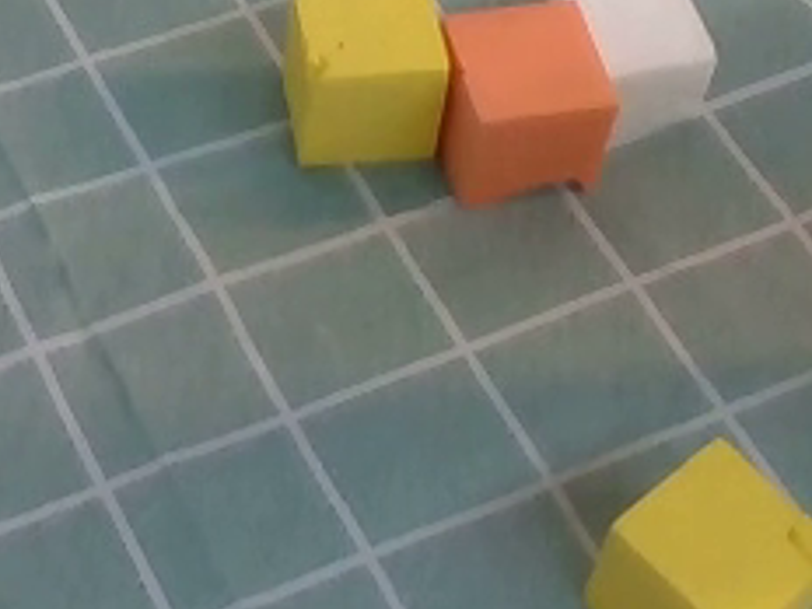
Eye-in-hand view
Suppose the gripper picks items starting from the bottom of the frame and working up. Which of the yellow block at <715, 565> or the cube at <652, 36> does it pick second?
the cube
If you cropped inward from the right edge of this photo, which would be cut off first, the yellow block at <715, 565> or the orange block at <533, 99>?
the yellow block
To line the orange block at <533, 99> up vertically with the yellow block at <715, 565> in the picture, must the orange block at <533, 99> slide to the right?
yes
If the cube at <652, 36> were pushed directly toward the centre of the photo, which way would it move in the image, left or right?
left
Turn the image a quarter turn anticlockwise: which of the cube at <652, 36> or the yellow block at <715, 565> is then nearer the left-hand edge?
the cube
